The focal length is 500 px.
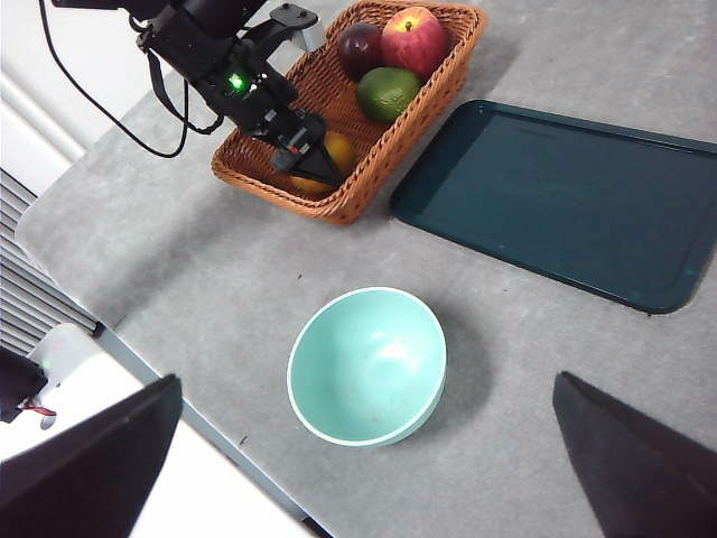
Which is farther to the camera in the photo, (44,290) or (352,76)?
(44,290)

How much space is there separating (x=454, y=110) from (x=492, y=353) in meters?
0.278

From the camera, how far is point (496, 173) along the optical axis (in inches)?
18.73

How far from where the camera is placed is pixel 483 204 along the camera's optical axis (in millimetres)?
461

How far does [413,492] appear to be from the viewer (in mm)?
356

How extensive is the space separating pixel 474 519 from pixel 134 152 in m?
0.641

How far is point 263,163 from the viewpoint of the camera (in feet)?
1.883

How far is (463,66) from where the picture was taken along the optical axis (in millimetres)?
531

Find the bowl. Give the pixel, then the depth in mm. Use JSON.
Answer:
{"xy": [369, 367], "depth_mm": 408}

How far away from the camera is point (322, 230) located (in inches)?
20.36

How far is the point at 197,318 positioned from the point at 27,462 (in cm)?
44.2

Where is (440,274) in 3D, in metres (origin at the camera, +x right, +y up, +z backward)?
(0.064, -0.006, -0.443)

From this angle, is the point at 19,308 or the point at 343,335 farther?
the point at 19,308

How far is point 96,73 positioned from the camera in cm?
133.2

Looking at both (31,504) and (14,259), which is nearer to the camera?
(31,504)

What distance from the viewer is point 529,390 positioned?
0.366 m

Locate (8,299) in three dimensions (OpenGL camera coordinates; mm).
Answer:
(-986, -88, -1391)

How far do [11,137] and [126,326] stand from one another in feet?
3.342
